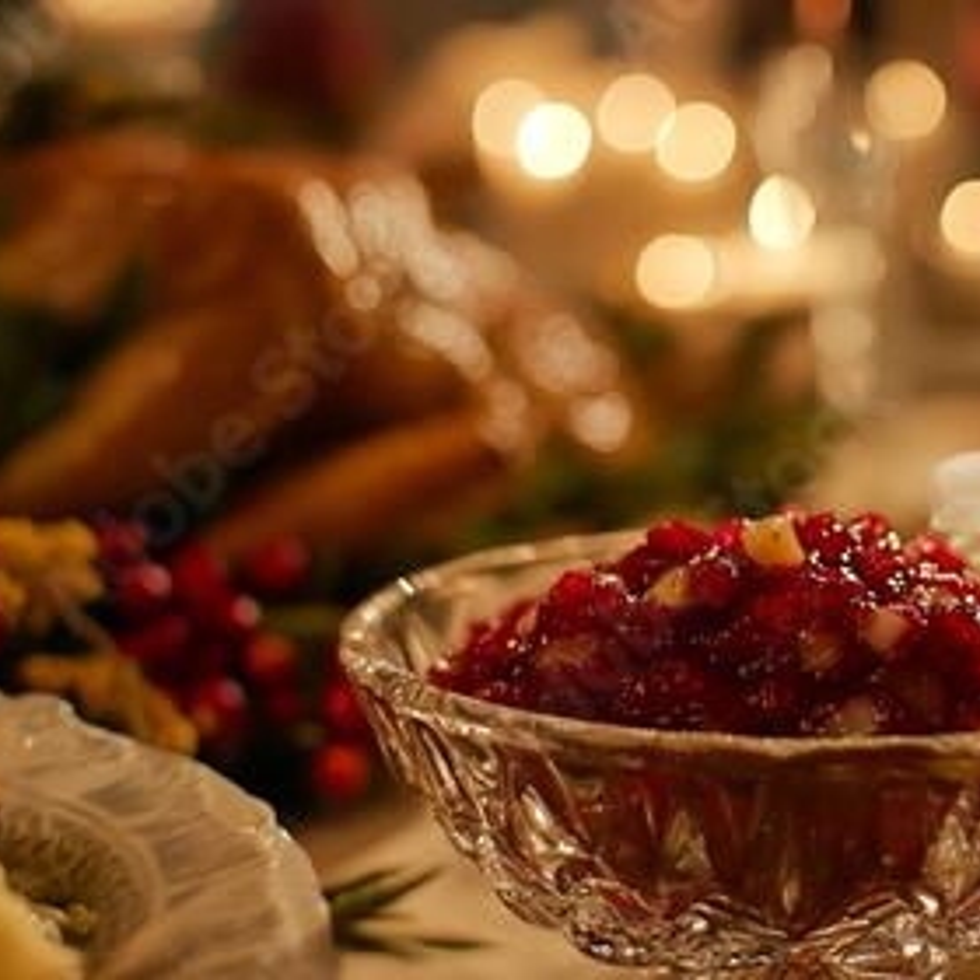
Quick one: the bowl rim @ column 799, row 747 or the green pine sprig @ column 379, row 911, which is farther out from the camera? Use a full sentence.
Comparing the green pine sprig @ column 379, row 911 with the bowl rim @ column 799, row 747, the object at greater depth is the green pine sprig.

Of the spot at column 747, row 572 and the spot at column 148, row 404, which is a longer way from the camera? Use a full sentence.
Of the spot at column 747, row 572 and the spot at column 148, row 404, the more distant from the viewpoint is the spot at column 148, row 404.

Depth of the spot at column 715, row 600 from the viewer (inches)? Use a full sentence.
From where the picture was taken, the spot at column 715, row 600 is about 17.3 inches away.

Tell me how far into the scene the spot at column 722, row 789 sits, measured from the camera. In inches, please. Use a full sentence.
The z-distance from the camera to the spot at column 722, row 789 is 16.1 inches.

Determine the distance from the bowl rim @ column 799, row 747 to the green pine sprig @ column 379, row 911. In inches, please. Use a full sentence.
The segment joining the bowl rim @ column 799, row 747 and the green pine sprig @ column 379, row 911 has a length of 4.6 inches.

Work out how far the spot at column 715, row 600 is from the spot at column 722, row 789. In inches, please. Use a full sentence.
The Euclidean distance from the spot at column 715, row 600 to the spot at column 722, row 789 measures 1.6 inches.

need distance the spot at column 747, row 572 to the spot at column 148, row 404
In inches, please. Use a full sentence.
The actual distance between the spot at column 747, row 572 and the spot at column 148, row 404 is close to 8.6 inches.

